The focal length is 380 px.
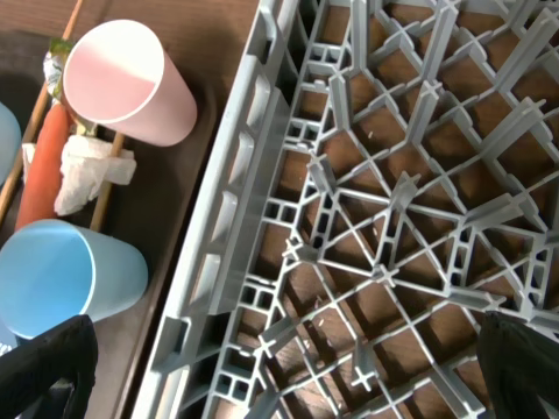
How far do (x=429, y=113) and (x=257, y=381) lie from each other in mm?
219

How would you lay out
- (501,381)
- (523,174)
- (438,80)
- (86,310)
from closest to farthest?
(501,381)
(86,310)
(523,174)
(438,80)

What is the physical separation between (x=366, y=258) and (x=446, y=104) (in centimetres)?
13.2

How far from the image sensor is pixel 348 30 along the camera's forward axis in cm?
30.3

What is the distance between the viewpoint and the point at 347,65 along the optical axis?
0.31m

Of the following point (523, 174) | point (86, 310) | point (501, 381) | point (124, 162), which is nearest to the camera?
point (501, 381)

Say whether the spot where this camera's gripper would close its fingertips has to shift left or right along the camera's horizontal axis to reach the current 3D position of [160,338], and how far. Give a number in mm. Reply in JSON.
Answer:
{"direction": "left", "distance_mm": 68}

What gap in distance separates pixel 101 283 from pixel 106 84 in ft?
0.50

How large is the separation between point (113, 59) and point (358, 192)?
21.1cm

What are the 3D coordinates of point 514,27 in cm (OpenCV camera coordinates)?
(17.9, -13.9, 28.0)

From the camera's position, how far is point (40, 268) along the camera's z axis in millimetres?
273

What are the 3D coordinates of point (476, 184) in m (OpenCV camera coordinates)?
(0.145, -0.018, 0.272)

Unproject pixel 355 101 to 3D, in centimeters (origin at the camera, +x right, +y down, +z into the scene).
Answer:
(6.3, -8.8, 30.7)

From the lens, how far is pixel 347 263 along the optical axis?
28.1cm

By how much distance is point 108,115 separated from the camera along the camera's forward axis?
284 millimetres

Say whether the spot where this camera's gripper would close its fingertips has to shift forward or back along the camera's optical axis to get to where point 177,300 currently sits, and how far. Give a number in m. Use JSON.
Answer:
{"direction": "forward", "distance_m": 0.115}

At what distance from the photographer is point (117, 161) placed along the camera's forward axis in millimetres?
322

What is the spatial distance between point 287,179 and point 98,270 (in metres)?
0.15

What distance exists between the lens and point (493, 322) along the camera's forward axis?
8.2 centimetres

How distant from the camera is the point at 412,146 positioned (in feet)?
0.93

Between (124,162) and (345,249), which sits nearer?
(345,249)

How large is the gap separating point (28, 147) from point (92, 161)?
7.0 cm

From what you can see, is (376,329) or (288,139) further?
(288,139)

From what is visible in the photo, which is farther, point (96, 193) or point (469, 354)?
point (96, 193)

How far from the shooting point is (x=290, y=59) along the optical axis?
0.916ft

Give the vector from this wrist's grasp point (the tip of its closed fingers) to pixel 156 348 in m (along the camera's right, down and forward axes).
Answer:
(-0.070, 0.042, 0.114)

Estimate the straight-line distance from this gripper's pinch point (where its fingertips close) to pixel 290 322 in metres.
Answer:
0.18
